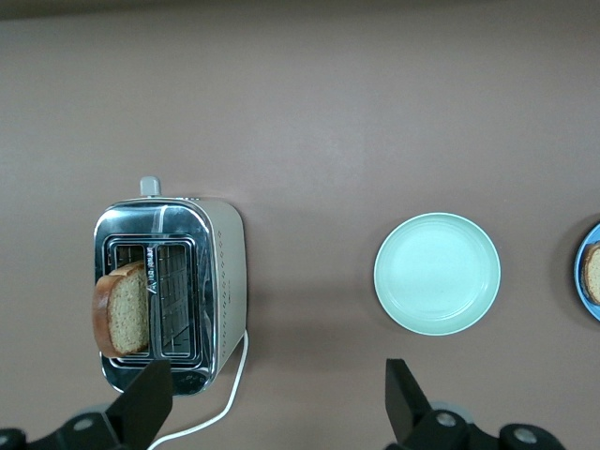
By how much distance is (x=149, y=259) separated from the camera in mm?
438

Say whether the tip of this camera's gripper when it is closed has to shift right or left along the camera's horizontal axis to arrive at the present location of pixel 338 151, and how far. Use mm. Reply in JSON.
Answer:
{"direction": "right", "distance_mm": 69}

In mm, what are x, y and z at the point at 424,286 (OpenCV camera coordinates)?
(199, 94, 595)

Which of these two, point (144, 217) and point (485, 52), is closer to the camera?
point (144, 217)

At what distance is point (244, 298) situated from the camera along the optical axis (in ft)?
1.936

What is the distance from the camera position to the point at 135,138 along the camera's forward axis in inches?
24.17

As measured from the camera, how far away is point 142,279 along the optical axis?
456mm

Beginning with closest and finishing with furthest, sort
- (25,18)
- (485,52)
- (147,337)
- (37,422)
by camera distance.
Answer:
(147,337) < (485,52) < (25,18) < (37,422)

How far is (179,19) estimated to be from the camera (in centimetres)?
59.5

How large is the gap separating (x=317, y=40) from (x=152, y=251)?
0.416 m

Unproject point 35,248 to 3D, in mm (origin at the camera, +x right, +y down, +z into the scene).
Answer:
(-476, 35, 640)

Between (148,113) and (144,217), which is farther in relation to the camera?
(148,113)

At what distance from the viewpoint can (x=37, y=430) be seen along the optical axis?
66.4cm

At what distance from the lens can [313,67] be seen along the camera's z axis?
0.587 meters

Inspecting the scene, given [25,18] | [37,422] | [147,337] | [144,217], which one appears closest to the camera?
[144,217]

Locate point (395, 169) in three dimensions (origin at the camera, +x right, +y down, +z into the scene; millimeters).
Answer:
(150, -97, 590)

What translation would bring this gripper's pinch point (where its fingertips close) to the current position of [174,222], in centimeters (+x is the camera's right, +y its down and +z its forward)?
(-14.2, -7.0, 26.8)

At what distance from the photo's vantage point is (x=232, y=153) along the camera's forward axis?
605mm

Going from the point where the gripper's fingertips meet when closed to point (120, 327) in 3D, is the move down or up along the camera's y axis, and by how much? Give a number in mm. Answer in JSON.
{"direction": "down", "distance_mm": 52}

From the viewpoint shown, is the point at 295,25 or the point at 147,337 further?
the point at 295,25

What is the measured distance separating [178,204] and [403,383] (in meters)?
0.366

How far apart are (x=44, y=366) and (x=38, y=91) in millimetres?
487

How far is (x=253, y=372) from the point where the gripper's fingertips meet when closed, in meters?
0.507

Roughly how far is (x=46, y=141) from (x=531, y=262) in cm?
84.3

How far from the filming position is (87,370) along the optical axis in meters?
0.650

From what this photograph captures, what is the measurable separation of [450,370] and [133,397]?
23.80 inches

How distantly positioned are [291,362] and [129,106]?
1.690 ft
